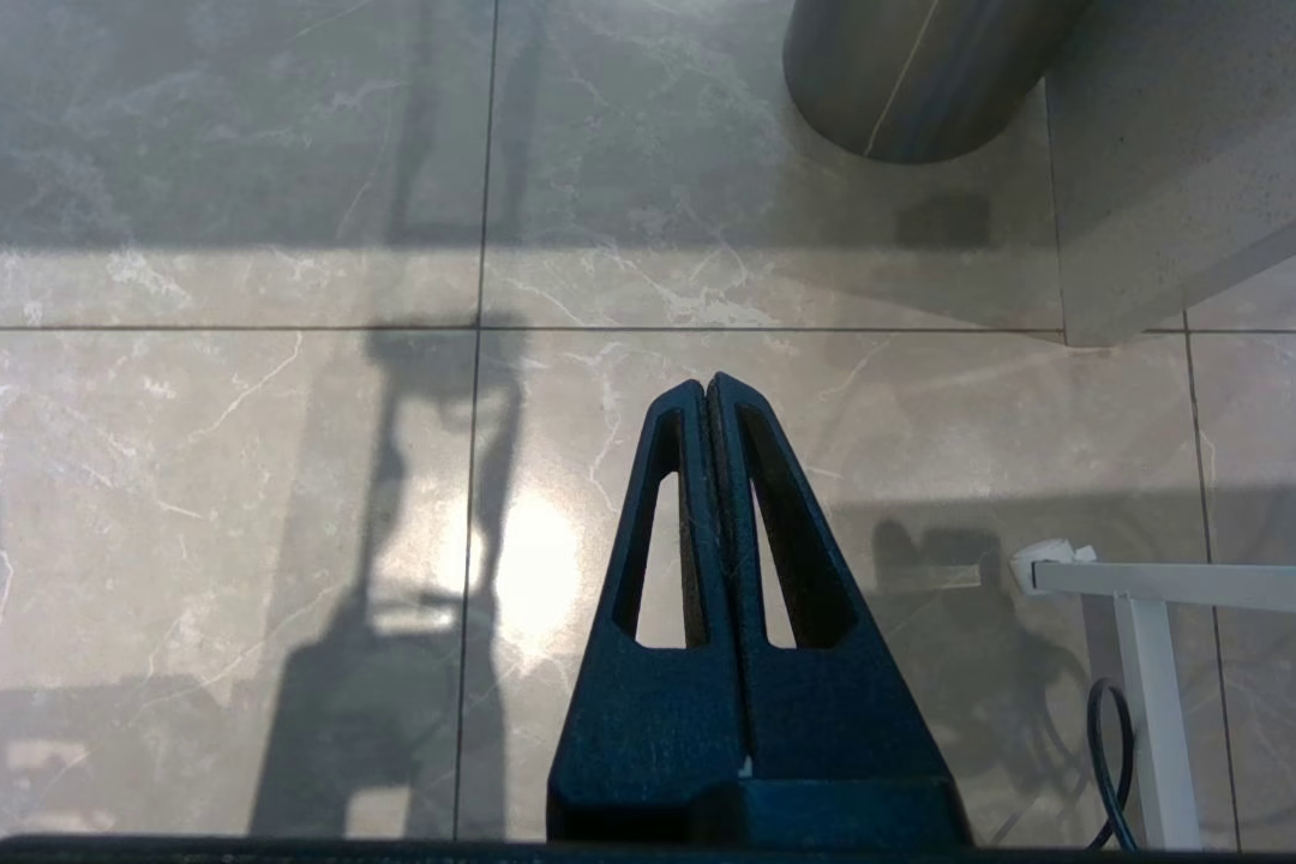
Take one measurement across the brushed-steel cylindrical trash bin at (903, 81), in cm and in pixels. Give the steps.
Actual span ≈ 19.6 cm
Edge pixels: (787, 81), (1036, 81)
Span in pixels = 1036 - 787 = 249 px
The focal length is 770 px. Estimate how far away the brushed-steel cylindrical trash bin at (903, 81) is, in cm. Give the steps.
Distance from the camera = focal length · actual span / span in pixels = 770 · 19.6 / 249 = 60.6 cm
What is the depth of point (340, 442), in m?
0.654
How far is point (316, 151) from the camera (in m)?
0.693
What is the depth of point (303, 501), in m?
0.647
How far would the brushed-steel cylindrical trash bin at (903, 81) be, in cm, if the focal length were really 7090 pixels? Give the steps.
Distance from the camera = focal length · actual span / span in pixels = 7090 · 19.6 / 249 = 558.1 cm
